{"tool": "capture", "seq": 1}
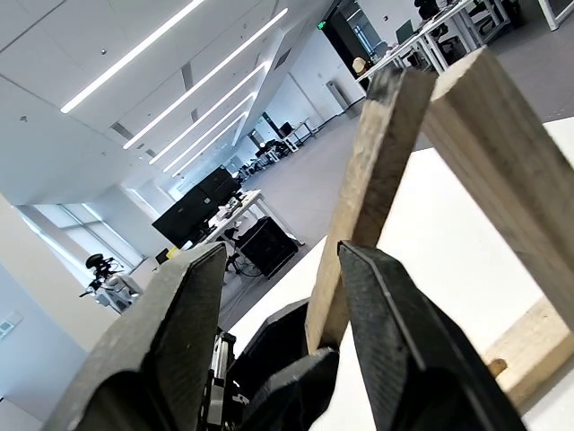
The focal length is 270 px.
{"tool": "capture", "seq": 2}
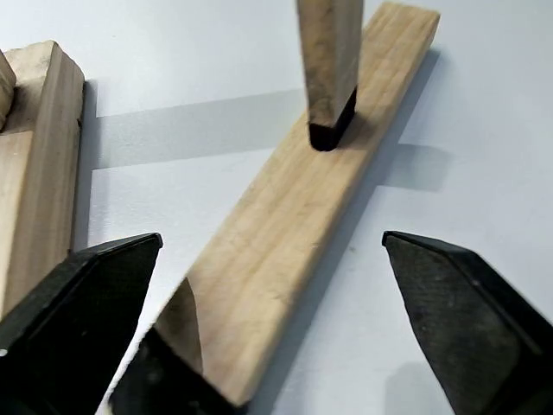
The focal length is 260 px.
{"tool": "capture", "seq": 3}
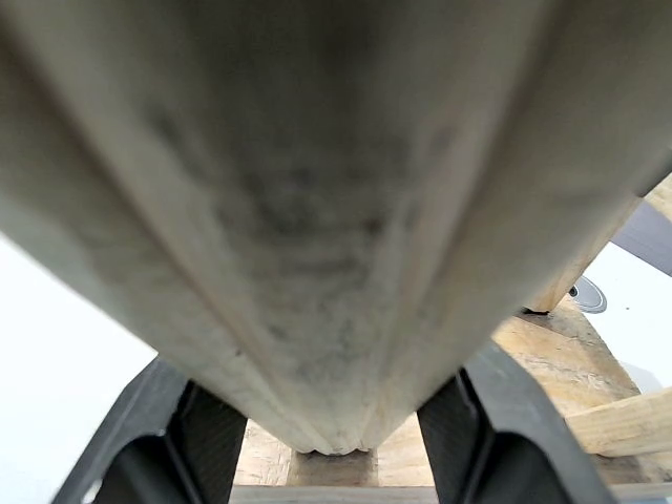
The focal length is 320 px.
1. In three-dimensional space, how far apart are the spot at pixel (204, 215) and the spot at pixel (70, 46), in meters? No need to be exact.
0.02
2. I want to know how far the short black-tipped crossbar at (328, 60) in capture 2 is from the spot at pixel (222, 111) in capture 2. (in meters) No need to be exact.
0.08
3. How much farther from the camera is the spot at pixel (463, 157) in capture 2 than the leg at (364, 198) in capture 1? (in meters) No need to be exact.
0.04
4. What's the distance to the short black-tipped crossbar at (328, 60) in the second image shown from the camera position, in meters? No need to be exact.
0.09
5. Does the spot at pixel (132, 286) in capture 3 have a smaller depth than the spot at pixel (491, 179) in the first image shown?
Yes.
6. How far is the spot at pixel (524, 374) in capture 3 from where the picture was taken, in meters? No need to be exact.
0.06
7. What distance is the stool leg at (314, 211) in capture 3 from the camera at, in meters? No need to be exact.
0.04
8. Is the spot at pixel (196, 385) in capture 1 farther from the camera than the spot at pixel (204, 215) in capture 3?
Yes.
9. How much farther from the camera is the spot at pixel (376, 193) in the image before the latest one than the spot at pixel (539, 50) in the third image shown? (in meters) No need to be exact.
0.10
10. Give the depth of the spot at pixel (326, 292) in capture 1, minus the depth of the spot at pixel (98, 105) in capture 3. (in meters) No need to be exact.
0.08
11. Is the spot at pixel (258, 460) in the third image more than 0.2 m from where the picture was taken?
No.
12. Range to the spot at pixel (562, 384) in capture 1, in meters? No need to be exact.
0.19
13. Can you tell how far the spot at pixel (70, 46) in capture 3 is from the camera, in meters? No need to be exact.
0.03
